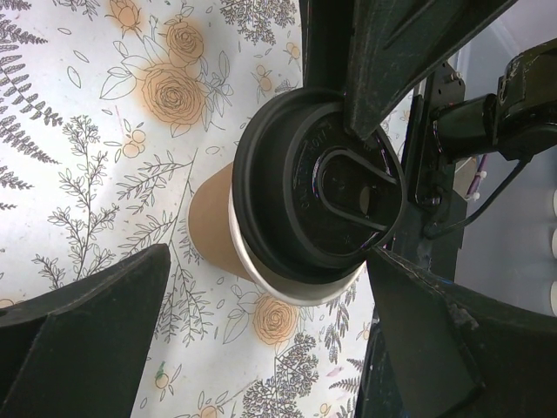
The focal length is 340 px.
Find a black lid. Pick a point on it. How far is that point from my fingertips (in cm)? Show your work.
Where the fingertips would meet: at (268, 253), depth: about 14.9 cm
Black lid: at (318, 192), depth: about 13.4 cm
Forward = object depth - fingertip depth = 13.4 - 14.9 = -1.5 cm
Right of the fingertips: about 2.0 cm
Down from the fingertips: about -2.6 cm
Straight-line distance = sqrt(forward^2 + right^2 + down^2) = sqrt((-1.5)^2 + 2.0^2 + (-2.6)^2) = 3.6 cm
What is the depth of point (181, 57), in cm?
22.9
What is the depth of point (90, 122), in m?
0.194
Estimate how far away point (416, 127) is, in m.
0.385
